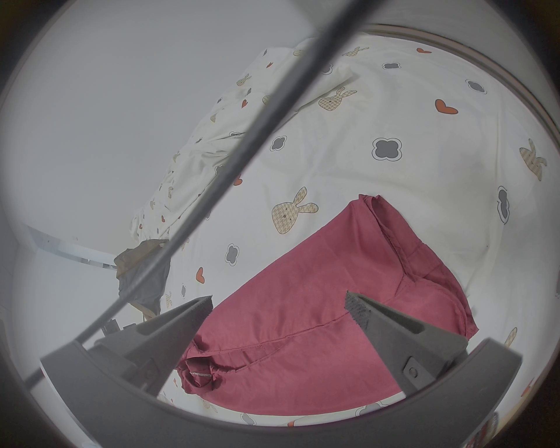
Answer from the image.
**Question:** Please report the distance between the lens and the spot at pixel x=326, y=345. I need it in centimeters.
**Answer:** Close to 14 centimeters.

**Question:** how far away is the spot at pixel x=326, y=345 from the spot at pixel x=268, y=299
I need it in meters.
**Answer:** Straight line: 0.10 meters.

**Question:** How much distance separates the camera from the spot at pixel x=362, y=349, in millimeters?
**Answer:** Around 117 millimeters.

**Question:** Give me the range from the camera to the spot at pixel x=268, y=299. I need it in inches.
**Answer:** Somewhere near 8 inches.

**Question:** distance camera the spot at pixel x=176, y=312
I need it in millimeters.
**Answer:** The depth is 63 millimeters.

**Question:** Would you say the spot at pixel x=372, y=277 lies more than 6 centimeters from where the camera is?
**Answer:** yep

